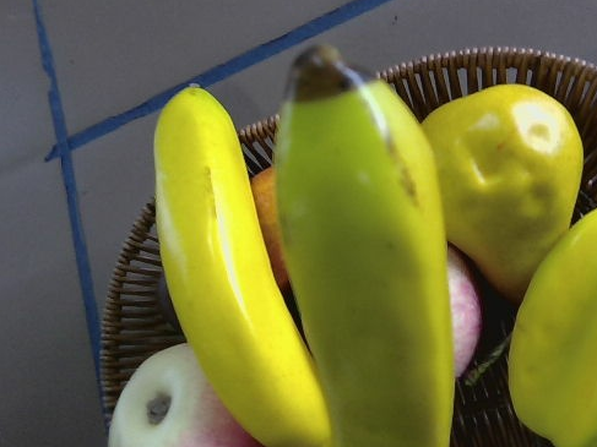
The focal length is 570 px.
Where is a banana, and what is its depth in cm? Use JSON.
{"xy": [242, 333], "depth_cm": 20.6}
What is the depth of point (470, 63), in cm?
25.8
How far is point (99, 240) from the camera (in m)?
0.374
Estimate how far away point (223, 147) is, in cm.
24.7
